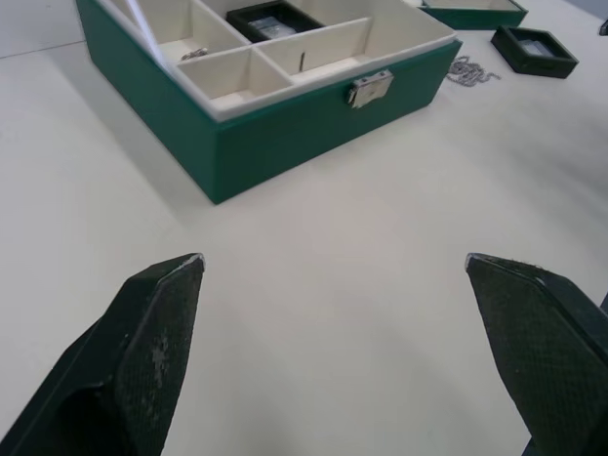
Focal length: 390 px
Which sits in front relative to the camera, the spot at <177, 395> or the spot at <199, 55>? the spot at <177, 395>
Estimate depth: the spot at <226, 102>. approximately 26.4 centimeters
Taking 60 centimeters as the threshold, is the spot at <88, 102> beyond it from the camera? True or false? false
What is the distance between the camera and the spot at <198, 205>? approximately 22.0 centimeters
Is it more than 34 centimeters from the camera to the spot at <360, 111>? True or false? false
